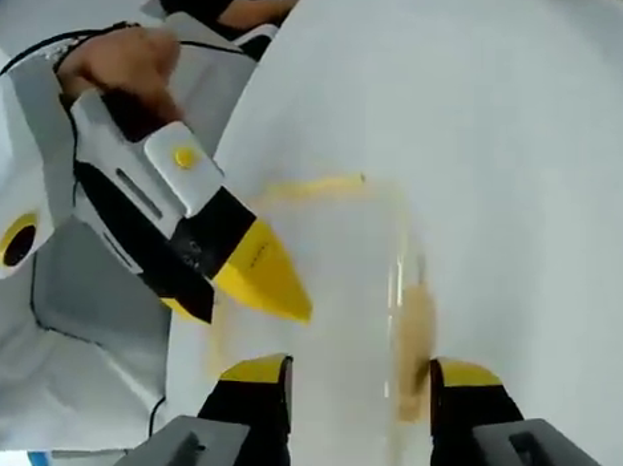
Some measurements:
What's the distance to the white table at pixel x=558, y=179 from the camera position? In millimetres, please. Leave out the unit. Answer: 151
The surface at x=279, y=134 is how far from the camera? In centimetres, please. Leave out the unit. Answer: 29.0
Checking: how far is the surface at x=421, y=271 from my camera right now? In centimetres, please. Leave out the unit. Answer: 18.3
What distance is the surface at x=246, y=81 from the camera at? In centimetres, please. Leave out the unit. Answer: 37.9
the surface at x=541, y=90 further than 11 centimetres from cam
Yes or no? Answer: Yes.
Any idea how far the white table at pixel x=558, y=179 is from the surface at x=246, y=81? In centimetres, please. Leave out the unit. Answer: 41.6
